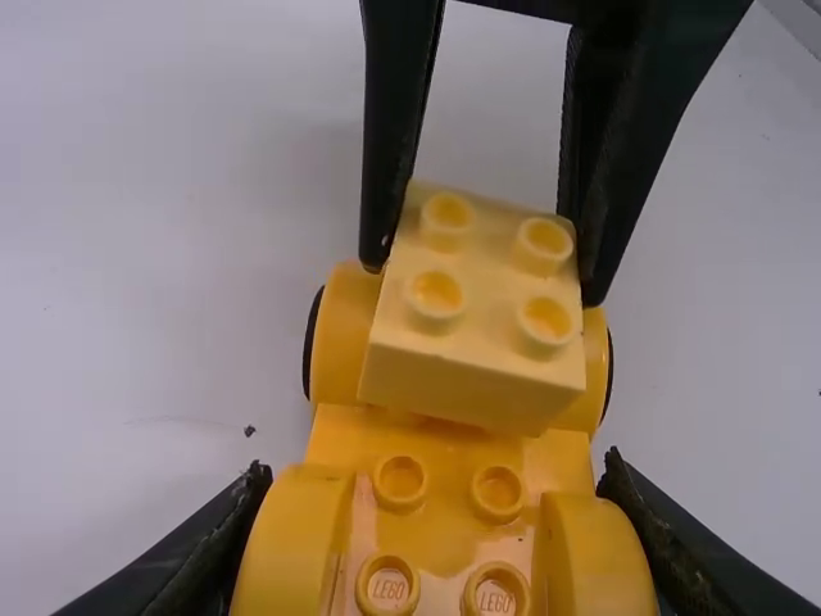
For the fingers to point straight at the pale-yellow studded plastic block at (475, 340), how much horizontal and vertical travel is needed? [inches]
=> Right: 0.3 inches; up: 1.4 inches
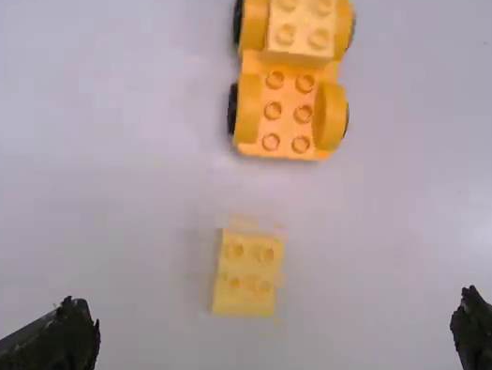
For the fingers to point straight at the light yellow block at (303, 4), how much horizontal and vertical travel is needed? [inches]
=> Right: 0.6 inches; up: 2.9 inches
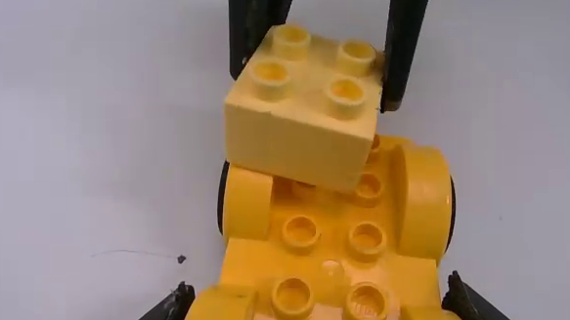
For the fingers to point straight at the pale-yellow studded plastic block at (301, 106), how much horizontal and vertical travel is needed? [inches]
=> Left: 0.1 inches; up: 1.9 inches
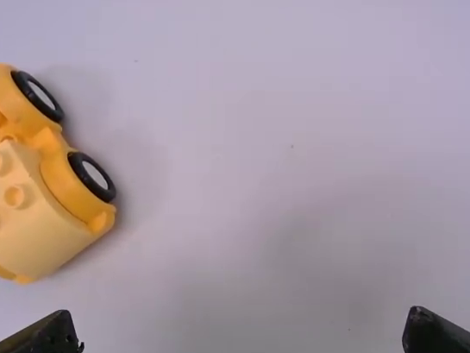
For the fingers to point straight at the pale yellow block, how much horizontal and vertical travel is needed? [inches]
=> Left: 3.4 inches; up: 0.4 inches
